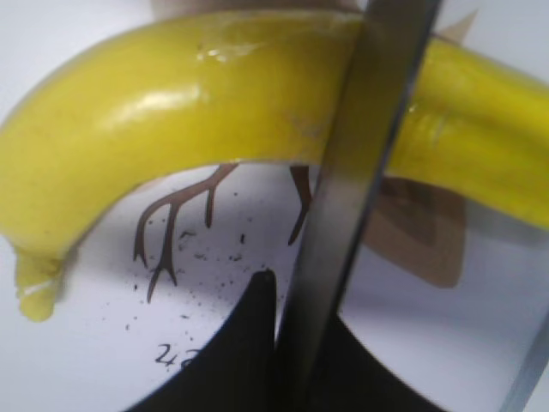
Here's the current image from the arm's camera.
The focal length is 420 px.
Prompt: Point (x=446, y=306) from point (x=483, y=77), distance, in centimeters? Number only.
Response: 8.2

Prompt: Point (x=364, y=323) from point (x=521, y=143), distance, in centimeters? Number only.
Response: 7.8

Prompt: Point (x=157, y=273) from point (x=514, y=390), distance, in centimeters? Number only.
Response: 13.4

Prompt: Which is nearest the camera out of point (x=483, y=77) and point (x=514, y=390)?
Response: point (x=483, y=77)

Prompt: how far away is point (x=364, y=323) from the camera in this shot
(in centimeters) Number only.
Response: 14.2

